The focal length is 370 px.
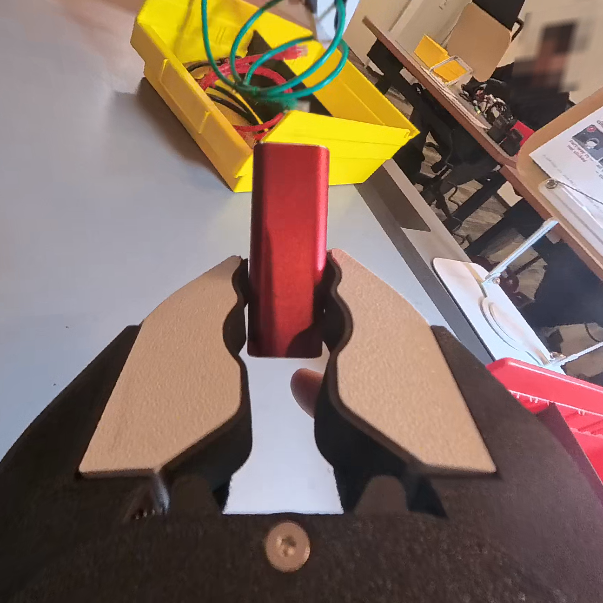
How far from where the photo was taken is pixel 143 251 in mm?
263

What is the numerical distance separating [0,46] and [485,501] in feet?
1.466

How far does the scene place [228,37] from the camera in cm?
43.2

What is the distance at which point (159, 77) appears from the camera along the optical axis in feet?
1.162

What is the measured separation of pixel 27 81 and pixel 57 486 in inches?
14.46

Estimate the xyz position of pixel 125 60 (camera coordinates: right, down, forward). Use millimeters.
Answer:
(-198, -269, 398)

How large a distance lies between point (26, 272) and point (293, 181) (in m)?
0.186

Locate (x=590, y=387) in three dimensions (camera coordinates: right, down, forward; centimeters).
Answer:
(21.5, 6.4, 29.2)

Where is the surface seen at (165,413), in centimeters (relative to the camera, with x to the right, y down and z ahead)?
(-2.6, 2.1, 7.2)

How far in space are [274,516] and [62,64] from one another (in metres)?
0.434

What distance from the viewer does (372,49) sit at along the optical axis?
207.7 centimetres

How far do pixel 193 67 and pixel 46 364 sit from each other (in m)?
0.381

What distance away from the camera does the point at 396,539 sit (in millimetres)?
52

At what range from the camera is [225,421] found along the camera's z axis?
2.78 inches

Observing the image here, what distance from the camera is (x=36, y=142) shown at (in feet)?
0.865

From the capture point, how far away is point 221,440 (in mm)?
69

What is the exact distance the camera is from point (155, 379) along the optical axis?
0.258ft

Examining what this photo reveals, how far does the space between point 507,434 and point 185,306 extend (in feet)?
0.255
